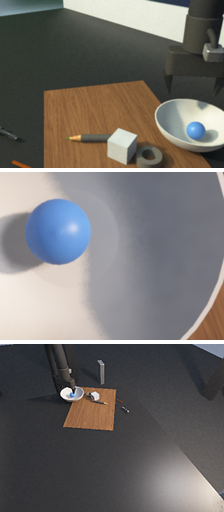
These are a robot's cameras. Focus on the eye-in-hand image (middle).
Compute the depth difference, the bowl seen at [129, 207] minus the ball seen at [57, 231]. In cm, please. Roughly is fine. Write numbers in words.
five centimetres
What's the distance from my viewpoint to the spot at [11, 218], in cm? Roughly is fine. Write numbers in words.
twenty centimetres
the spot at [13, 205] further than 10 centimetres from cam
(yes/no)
yes
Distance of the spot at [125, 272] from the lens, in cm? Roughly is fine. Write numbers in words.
twenty-two centimetres
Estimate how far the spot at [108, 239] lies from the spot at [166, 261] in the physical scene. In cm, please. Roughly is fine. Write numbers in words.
four centimetres
